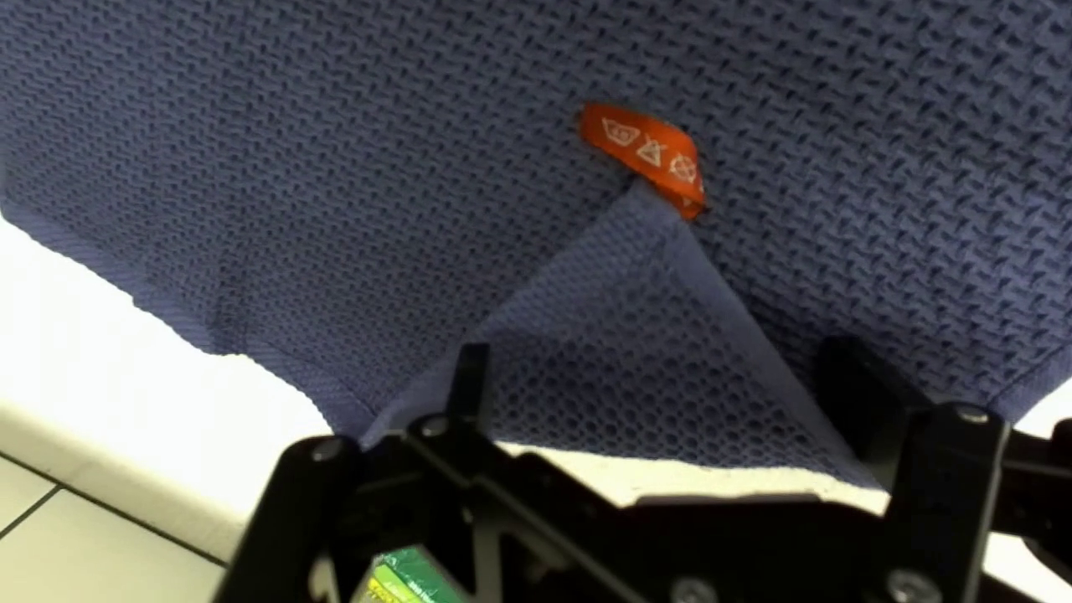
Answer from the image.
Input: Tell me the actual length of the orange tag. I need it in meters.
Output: ~0.034 m.
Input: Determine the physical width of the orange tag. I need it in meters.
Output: ~0.013 m.
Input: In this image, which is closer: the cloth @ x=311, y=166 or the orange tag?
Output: The orange tag.
